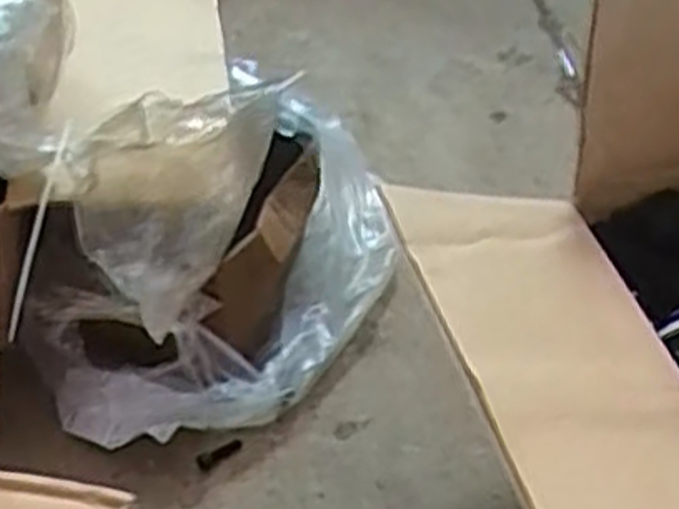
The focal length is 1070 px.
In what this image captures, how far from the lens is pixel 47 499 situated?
49.5 centimetres

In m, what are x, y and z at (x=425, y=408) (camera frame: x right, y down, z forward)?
(0.055, 0.100, 0.705)

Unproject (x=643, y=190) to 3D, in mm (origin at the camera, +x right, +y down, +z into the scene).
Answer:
(192, -41, 697)

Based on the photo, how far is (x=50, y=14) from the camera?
0.61m

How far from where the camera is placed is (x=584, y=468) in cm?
50.5

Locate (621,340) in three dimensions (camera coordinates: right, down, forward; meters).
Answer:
(0.147, 0.045, 0.575)

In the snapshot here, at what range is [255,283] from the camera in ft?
2.28

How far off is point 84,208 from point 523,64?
52.9 centimetres

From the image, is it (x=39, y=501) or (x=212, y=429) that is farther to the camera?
(x=212, y=429)

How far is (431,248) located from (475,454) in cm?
17.2

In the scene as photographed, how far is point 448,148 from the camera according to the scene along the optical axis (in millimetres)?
891

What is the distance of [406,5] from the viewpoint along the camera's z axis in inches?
40.03

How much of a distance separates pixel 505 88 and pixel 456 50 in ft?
0.19

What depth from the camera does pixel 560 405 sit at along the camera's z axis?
0.53 metres

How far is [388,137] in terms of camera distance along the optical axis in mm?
884

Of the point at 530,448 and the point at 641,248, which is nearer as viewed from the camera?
the point at 530,448

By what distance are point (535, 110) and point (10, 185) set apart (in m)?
0.50

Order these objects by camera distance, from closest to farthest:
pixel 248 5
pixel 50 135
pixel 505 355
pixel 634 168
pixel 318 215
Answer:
pixel 505 355, pixel 50 135, pixel 634 168, pixel 318 215, pixel 248 5

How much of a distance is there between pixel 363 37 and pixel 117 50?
1.204 feet

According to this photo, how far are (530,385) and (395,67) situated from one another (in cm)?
47.8

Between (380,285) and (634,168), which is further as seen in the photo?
(380,285)

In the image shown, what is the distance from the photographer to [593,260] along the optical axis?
2.036 ft

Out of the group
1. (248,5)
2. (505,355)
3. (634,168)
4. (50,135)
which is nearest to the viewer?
(505,355)
